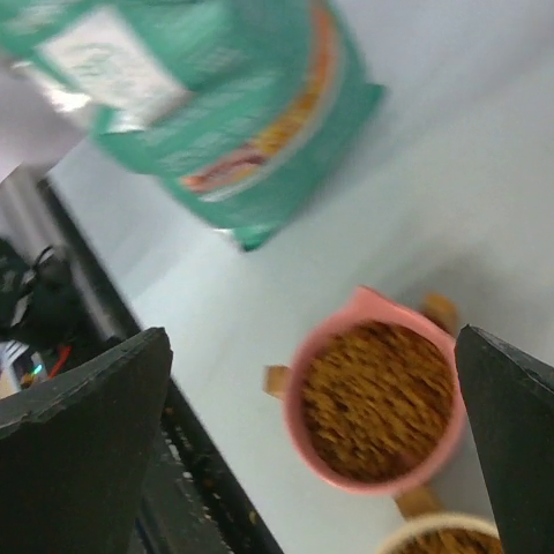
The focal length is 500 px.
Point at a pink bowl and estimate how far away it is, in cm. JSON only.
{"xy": [369, 306], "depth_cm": 35.1}
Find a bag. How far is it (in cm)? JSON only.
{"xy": [230, 91], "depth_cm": 28.5}
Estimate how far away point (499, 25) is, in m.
0.487
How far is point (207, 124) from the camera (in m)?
0.300
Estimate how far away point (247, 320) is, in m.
0.457
